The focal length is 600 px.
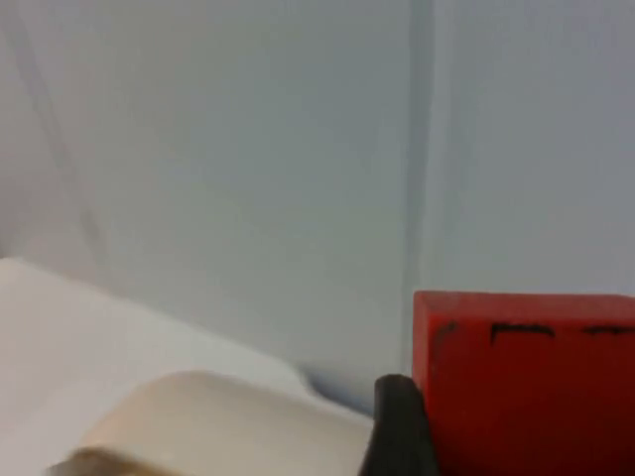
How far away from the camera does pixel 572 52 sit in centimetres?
36.2

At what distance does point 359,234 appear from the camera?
54.1 cm

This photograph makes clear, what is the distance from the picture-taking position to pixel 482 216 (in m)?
0.469

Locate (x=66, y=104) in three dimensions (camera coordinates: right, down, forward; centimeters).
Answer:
(-24.4, -14.8, 59.8)

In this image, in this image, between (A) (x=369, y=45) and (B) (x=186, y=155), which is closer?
(A) (x=369, y=45)

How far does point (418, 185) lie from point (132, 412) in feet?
0.875

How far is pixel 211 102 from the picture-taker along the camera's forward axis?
0.516m

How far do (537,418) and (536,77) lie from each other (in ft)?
1.083

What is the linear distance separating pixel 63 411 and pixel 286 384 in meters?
0.249

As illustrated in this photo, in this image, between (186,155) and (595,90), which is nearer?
(595,90)

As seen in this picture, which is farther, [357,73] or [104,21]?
[104,21]

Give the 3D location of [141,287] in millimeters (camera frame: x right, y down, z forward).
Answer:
(-219, 40, 759)

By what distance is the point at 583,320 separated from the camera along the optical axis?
0.101 meters

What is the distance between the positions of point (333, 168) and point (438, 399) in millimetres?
413

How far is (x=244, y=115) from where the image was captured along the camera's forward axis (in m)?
0.509

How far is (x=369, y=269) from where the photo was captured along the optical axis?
56.3cm

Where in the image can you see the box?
(199, 421)

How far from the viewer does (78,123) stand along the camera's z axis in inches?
24.01
